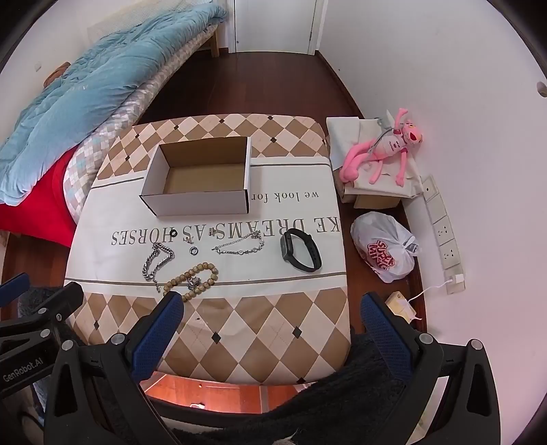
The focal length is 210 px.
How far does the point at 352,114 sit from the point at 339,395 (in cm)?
152.8

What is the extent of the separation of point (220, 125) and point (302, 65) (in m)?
1.761

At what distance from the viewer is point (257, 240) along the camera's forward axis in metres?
0.345

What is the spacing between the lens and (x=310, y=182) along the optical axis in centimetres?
39.7

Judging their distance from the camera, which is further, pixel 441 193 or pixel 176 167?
pixel 441 193

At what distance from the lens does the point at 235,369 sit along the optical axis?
26.2cm

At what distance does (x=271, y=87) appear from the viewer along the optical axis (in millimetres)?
1305

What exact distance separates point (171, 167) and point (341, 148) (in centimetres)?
66.6

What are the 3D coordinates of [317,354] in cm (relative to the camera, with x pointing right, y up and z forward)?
(6.9, -18.4, 27.7)

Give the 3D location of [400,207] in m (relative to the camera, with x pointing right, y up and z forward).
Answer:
(0.591, 0.114, 0.834)

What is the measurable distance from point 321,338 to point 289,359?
58mm

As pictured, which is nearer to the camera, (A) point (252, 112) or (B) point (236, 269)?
(B) point (236, 269)

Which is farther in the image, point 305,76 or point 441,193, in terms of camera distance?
point 305,76

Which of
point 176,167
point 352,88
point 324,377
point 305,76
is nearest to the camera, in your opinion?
point 324,377

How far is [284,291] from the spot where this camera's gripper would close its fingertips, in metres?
0.193

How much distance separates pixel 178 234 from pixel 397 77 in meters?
1.105

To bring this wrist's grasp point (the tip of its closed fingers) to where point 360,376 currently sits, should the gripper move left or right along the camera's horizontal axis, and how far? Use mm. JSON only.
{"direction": "right", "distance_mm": 118}

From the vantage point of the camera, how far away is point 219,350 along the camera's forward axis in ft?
0.893

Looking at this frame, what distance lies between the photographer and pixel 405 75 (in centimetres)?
59.5

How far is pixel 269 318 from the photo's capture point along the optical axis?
0.974 ft

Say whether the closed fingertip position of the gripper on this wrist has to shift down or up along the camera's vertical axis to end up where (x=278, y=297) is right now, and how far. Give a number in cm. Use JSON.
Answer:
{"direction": "down", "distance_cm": 6.2}

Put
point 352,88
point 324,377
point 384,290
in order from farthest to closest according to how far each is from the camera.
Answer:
point 352,88 > point 384,290 > point 324,377

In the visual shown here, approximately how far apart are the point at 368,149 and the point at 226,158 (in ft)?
2.182

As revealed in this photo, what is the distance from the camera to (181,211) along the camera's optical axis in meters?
0.343

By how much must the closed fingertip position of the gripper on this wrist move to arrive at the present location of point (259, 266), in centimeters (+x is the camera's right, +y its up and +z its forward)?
(-2.0, -1.6, 19.9)

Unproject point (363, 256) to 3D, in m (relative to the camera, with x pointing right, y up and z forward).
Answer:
(0.346, -0.089, 0.736)

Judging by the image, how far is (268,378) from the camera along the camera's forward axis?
0.850ft
